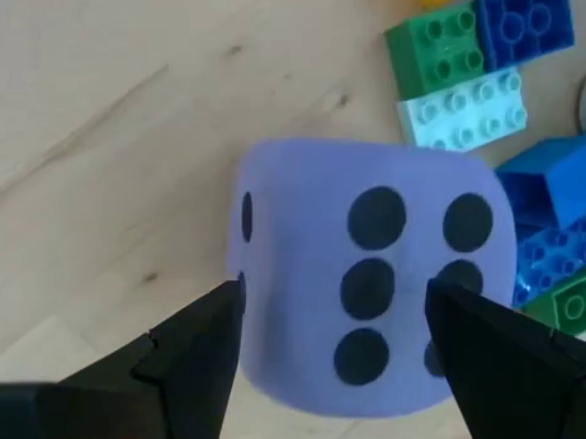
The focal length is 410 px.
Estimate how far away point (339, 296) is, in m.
0.102
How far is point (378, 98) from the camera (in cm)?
18.3
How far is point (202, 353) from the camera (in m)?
0.073
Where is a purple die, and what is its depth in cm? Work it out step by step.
Location: (373, 287)
Endpoints: (360, 417), (381, 145)
Apparent size = sqrt((381 - 360)**2 + (417 - 145)**2) = 273 px
Real size ~ 7.1 cm
Distance = focal length * real size / apparent size = 410 * 7.1 / 273 = 10.7 cm
